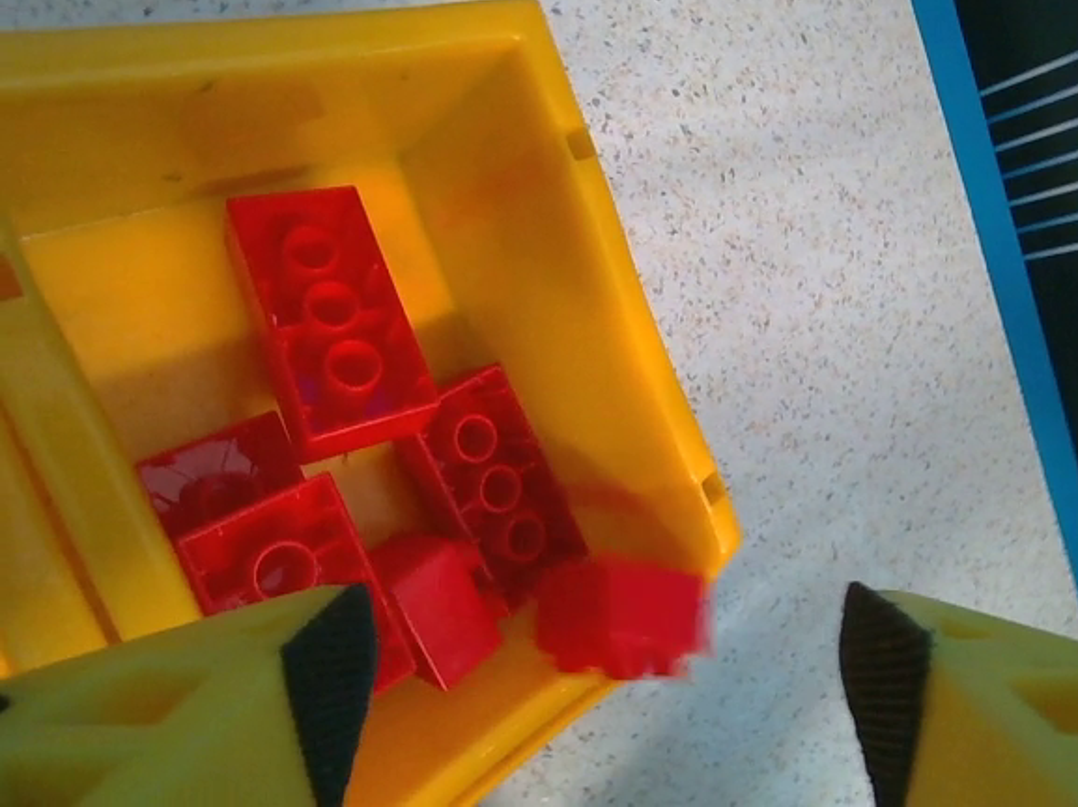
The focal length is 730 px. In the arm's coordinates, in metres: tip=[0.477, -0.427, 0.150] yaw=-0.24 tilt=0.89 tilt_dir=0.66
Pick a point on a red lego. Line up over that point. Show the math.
Red lego: pixel (355, 387)
Going straight down, the gripper lands at: (375, 566)
Gap right in the picture ≈ -0.005 m
Gap up in the picture ≈ 0.040 m
Picture right, in the arm's axes = (cos(yaw), sin(yaw)) = (cos(-0.24), sin(-0.24)) = (0.971, -0.238)
Picture up, in the arm's axes = (-sin(yaw), cos(yaw)) = (0.238, 0.971)
Move = gap right * picture right + gap up * picture up = -0.005 * (0.971, -0.238) + 0.040 * (0.238, 0.971) = (0.005, 0.040) m
New position = tip + move = (0.477, -0.427) + (0.005, 0.040) = (0.482, -0.387) m
Distance to move = sqrt(0.005^2 + 0.040^2) = 0.040 m
Lined up already (within 0.02 m)? 0.040 >= 0.02, so no
